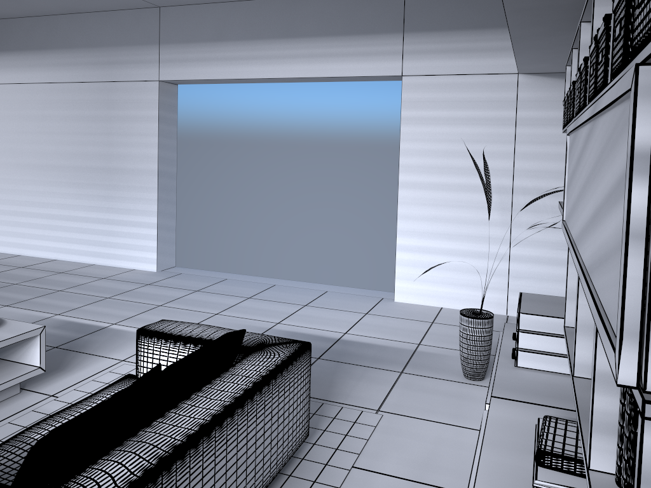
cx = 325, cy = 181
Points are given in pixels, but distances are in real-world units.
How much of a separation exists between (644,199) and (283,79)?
545 cm

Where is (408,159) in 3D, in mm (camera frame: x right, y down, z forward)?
(807, -219, 5448)

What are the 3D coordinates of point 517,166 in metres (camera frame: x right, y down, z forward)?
(1.75, -0.14, 5.10)

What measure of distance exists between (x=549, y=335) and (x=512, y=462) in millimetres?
907

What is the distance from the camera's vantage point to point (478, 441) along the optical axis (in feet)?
6.95

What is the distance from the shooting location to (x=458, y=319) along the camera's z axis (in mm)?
5026

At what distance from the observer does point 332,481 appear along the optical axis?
2.50 meters

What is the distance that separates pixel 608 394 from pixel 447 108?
14.0ft

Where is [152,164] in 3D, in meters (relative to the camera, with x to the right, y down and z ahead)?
(-2.00, -0.20, 6.51)

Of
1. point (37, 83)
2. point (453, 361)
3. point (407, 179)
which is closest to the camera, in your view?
point (453, 361)

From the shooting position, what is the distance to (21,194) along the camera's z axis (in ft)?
23.8

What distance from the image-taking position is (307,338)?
4.39 meters

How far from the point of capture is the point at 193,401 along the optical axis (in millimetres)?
2060

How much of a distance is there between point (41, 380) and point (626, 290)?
3686 millimetres

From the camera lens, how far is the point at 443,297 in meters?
5.38

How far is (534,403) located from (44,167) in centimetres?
659

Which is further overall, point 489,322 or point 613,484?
point 489,322

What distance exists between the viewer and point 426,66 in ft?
17.5

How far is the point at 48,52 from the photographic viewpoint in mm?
6986

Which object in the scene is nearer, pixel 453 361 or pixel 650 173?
pixel 650 173

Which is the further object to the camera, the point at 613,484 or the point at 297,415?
the point at 297,415

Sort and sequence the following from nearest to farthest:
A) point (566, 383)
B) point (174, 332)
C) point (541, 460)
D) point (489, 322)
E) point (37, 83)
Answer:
point (541, 460) → point (566, 383) → point (174, 332) → point (489, 322) → point (37, 83)

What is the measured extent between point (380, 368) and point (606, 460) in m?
2.71
